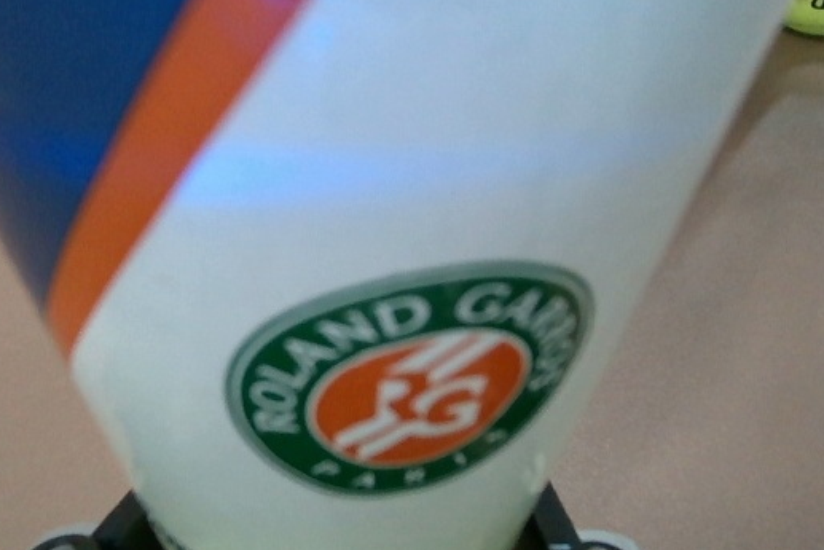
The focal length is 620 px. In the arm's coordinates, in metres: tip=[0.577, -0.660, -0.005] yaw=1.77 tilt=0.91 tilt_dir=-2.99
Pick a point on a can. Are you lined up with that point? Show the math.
Can: pixel (353, 251)
Where the gripper would land if it went straight down: (350, 506)
Gap right in the image: about 0.000 m
Gap up in the image: about -0.035 m, after correcting for the viewing angle (in raw pixels, the point is above the landing spot)
Image right, in the arm's axes = (cos(yaw), sin(yaw)) = (cos(1.77), sin(1.77)) = (-0.198, 0.980)
Image up, in the arm's axes = (-sin(yaw), cos(yaw)) = (-0.980, -0.198)
Move = gap right * image right + gap up * image up = 0.000 * (-0.198, 0.980) + (-0.035) * (-0.980, -0.198) = (0.034, 0.007) m
Target = tip + move = (0.577, -0.660) + (0.034, 0.007) = (0.611, -0.653) m
Distance to move = sqrt(0.034^2 + 0.007^2) = 0.035 m
Lined up (within 0.02 m)? 0.035 >= 0.02, so no
